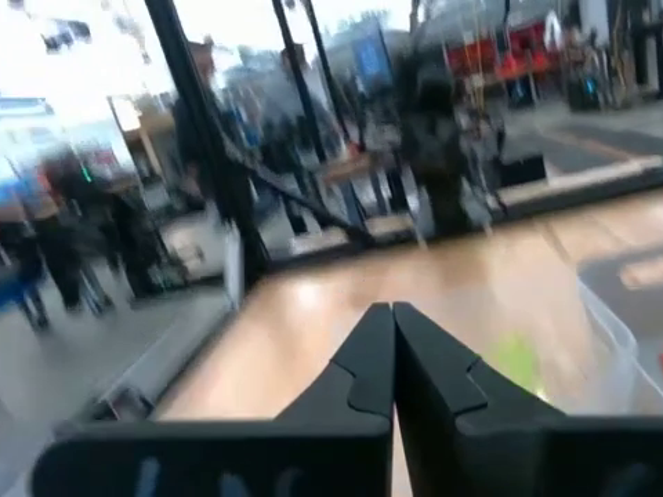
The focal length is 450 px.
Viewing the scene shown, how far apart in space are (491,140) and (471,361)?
22.28 inches

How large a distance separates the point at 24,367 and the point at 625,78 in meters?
6.655

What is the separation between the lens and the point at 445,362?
73 millimetres

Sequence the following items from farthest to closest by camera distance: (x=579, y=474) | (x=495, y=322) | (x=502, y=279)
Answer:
1. (x=502, y=279)
2. (x=495, y=322)
3. (x=579, y=474)

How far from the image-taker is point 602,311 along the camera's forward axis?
12.42 inches

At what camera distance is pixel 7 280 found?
3134 mm

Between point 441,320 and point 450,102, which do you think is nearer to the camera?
point 441,320

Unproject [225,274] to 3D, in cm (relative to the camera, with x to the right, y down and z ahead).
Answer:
(-19.7, 4.8, 85.1)

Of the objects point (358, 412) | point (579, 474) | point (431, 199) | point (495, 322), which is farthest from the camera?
point (431, 199)

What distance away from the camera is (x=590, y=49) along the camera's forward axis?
520.7cm

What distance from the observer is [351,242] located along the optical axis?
81.6 centimetres

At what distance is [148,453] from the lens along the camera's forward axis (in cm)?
3.5

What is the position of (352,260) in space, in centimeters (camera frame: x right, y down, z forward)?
(3.9, 2.0, 79.4)

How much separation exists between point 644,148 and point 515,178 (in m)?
2.026

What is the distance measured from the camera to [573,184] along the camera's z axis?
780mm

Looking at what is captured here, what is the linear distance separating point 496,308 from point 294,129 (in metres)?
1.962

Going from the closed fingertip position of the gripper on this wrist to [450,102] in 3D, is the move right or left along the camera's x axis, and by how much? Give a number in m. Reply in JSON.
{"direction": "right", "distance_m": 0.140}

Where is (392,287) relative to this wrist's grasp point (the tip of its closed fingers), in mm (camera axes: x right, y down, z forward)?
(72, 38, 525)

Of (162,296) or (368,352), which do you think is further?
(162,296)

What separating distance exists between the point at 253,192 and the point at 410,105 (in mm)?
327

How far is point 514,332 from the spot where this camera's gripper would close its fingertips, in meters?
0.374

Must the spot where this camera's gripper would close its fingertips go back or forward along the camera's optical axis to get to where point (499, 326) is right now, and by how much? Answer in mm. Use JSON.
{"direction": "forward", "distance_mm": 345}

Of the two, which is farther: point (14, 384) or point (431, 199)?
point (14, 384)

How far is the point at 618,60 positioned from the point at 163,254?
6113 mm

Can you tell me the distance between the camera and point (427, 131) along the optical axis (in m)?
0.557

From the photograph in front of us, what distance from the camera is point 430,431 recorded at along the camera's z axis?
0.234 ft

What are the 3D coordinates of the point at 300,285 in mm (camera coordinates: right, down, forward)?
(-51, 61, 758)
